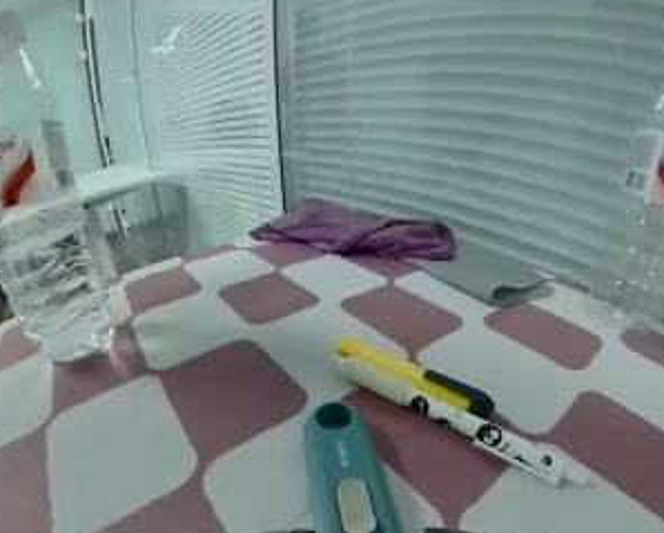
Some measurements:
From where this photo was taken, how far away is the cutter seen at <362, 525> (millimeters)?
89 mm
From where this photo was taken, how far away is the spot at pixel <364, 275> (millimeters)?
318 mm
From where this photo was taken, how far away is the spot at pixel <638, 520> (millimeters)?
80 mm
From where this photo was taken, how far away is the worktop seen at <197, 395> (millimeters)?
173 mm
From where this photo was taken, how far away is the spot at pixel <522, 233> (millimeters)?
373 mm
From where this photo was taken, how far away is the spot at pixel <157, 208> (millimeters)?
1604 mm
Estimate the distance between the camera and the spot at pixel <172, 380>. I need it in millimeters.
186 mm
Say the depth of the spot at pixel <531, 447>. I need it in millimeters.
116 mm
